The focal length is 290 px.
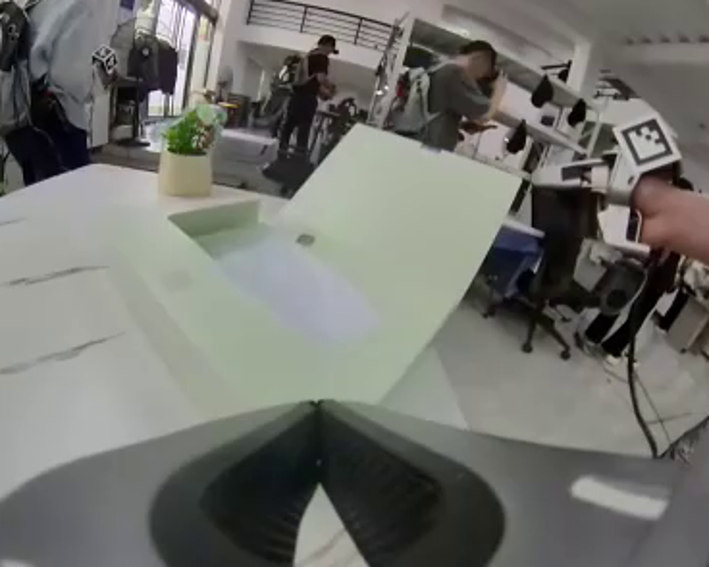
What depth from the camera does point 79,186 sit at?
0.384 meters

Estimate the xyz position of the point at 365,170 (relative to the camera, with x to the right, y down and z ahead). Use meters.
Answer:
(0.021, -0.192, 0.476)

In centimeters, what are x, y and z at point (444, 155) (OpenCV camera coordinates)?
(15.7, -21.4, 46.3)

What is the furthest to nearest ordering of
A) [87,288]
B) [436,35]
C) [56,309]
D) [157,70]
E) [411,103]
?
[157,70]
[436,35]
[411,103]
[87,288]
[56,309]

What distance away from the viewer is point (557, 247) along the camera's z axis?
160.5 centimetres

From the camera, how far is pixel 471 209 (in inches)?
15.86

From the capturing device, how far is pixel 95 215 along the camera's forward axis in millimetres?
325

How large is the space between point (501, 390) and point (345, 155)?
148.4 centimetres

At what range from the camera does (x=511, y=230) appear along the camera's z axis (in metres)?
1.679

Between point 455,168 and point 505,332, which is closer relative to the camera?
point 455,168

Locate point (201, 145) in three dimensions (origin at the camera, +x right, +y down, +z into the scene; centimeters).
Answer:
(-28.1, -25.9, 45.6)

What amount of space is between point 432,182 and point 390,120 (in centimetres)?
150.2

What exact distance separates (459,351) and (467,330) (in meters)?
0.268

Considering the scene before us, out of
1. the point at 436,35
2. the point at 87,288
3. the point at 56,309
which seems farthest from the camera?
the point at 436,35

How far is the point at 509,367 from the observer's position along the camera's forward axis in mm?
1646

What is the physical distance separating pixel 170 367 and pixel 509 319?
7.857ft

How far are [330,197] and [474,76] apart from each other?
1586mm

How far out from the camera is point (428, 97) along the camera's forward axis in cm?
141.7

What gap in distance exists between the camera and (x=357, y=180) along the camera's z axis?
468 millimetres

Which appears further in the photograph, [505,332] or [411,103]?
[505,332]

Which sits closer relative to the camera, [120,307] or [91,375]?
[91,375]

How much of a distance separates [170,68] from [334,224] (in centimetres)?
494.9

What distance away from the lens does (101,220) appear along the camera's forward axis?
318mm
